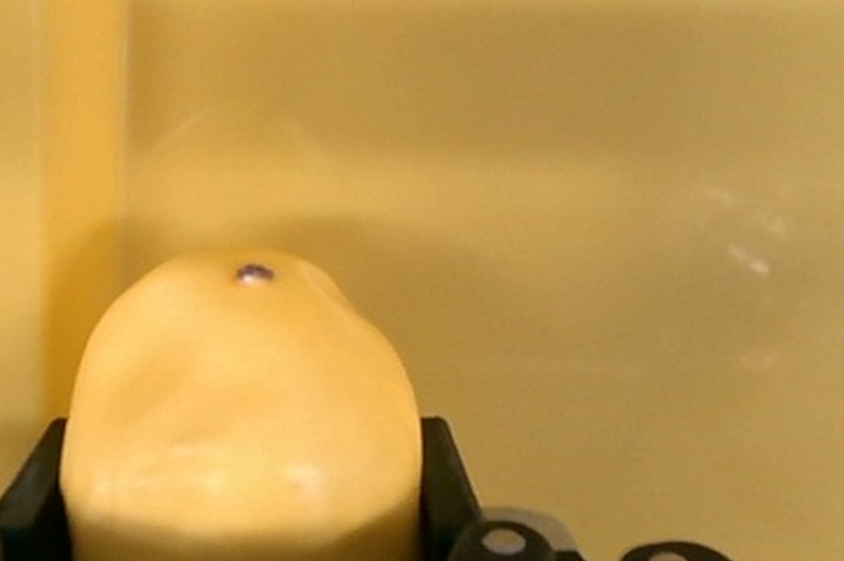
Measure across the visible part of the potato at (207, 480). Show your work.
Physical span ≈ 5.1 cm
Endpoints: (64, 483), (419, 478)
Span in pixels = √((419 − 64)² + (483 − 478)²) = 355 px
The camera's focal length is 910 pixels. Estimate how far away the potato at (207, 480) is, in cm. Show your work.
Distance from the camera = focal length × physical span / span in pixels = 910 × 5.1 / 355 = 13.1 cm
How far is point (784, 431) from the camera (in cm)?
21.1
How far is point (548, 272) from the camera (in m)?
0.19
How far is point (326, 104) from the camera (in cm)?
17.5
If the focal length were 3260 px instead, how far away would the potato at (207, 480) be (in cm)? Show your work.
Distance from the camera = focal length × physical span / span in pixels = 3260 × 5.1 / 355 = 46.8 cm
